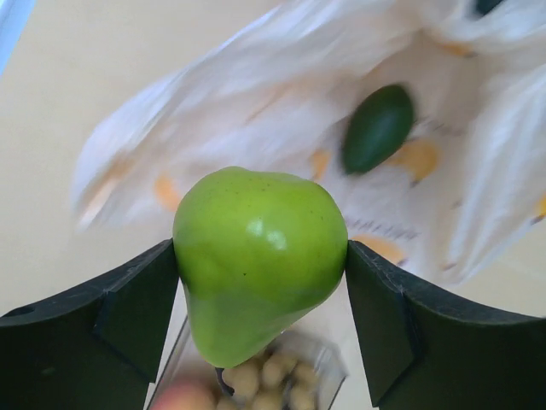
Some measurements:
Prompt: width check, the green pear at (260,255) vs 3.1 cm: is it wider
Return JSON.
Response: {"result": true}

Prompt: How much distance lies between the green pear at (260,255) and the dark green fruit at (379,128), point to point? Answer in centimetres. Return JSON.
Response: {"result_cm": 23.2}

Prompt: closest to cam between the green pear at (260,255) and the dark green fruit at (379,128)? Return JSON.
Response: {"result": "green pear"}

